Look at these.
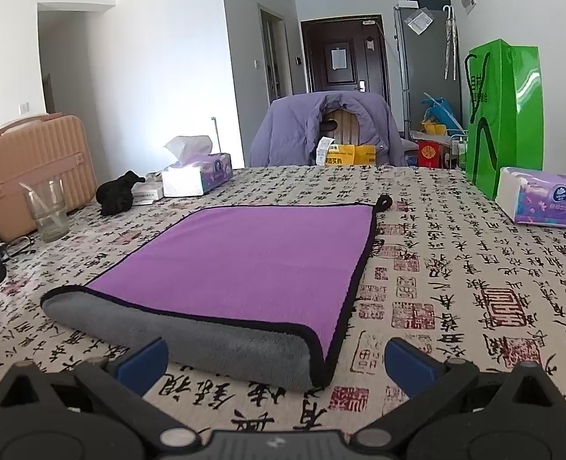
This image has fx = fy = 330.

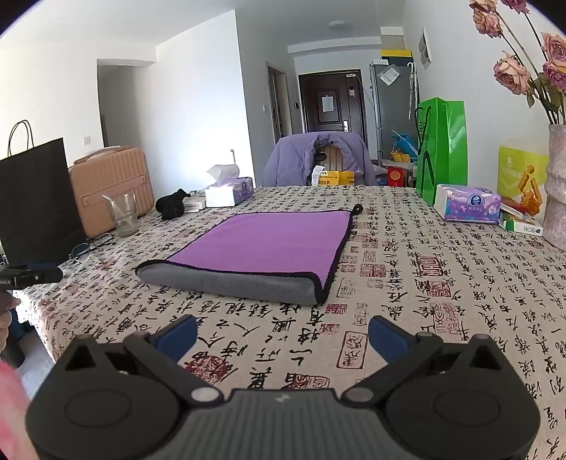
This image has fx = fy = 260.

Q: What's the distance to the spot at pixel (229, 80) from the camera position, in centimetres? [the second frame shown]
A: That's 258.3 cm.
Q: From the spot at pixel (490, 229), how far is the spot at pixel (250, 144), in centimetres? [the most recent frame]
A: I'd say 293.3 cm.
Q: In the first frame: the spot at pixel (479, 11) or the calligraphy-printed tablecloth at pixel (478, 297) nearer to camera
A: It's the calligraphy-printed tablecloth at pixel (478, 297).
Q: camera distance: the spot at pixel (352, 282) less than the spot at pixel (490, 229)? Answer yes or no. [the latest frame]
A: Yes
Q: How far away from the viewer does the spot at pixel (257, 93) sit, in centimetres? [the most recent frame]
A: The spot at pixel (257, 93) sits about 295.3 cm away.
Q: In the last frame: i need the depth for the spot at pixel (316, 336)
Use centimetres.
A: Approximately 24.3 cm.
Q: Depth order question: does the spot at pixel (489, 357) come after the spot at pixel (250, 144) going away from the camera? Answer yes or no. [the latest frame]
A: No
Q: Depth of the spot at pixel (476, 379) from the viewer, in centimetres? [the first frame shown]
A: Roughly 7.0 cm.
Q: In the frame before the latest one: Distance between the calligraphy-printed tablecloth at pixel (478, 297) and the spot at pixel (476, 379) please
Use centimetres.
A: I get 21.7 cm.
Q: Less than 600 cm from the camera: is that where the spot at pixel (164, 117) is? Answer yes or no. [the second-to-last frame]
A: Yes
